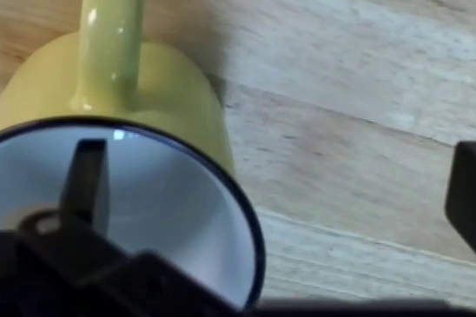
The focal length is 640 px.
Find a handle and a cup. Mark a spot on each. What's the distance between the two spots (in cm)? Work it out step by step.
Handle: at (111, 19), depth ≈ 16.3 cm
Cup: at (108, 86), depth ≈ 16.4 cm
Offset in the image plane ≈ 1.7 cm
Depth offset = 16.4 - 16.3 = 0.1 cm
Distance = sqrt(offset in the image plane^2 + depth offset^2) = sqrt(1.7^2 + 0.1^2) = 1.7 cm
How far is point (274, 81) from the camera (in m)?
0.245
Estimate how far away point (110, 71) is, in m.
0.164
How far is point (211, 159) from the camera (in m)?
0.161
